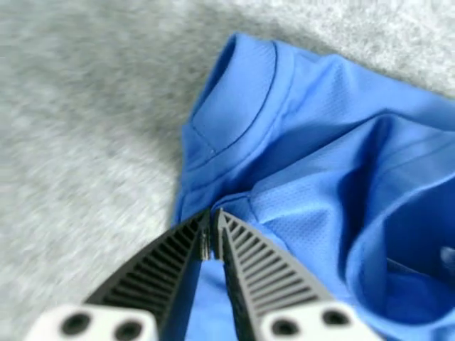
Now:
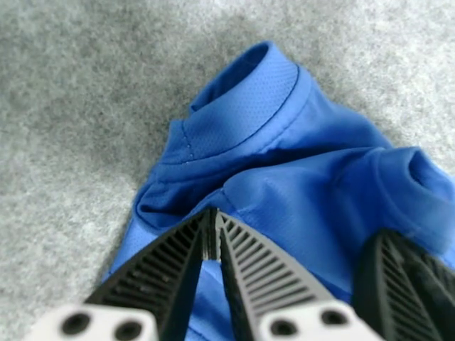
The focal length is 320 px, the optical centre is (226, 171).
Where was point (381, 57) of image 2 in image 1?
[354, 4]
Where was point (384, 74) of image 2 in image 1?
[363, 20]
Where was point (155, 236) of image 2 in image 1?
hidden
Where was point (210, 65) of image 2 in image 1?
[176, 91]
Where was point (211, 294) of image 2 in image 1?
hidden
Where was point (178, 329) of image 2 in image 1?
on the gripper
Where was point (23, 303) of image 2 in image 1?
hidden
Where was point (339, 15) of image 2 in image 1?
out of view
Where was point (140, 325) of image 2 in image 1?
on the gripper
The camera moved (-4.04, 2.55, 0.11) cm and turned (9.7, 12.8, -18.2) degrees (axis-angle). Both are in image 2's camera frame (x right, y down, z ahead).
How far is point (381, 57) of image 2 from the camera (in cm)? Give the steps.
Match in image 1: (354, 4)
Lens distortion: small
With the camera's turn undone = (354, 4) rotated by (-9.7, -12.8, 18.2) degrees = (304, 107)
Parallax in x = 304 - 381 = -77 px
Pixels from centre = 304 - 226 = 78 px
Depth = (focal length * move right - pixels from centre * move ahead) / parallax = (320 * (-4.04) - 78 * 0.11) / (-77) = (-1292.8 - 8.58) / (-77) = -1301.38 / (-77) = 16.9 cm
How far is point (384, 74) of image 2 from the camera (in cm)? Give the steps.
Match in image 1: (363, 20)
Lens distortion: small
With the camera's turn undone = (363, 20) rotated by (-9.7, -12.8, 18.2) degrees = (308, 122)
Parallax in x = 308 - 384 = -76 px
Pixels from centre = 308 - 226 = 82 px
Depth = (focal length * move right - pixels from centre * move ahead) / parallax = (320 * (-4.04) - 82 * 0.11) / (-76) = (-1292.8 - 9.02) / (-76) = -1301.82 / (-76) = 17.1 cm
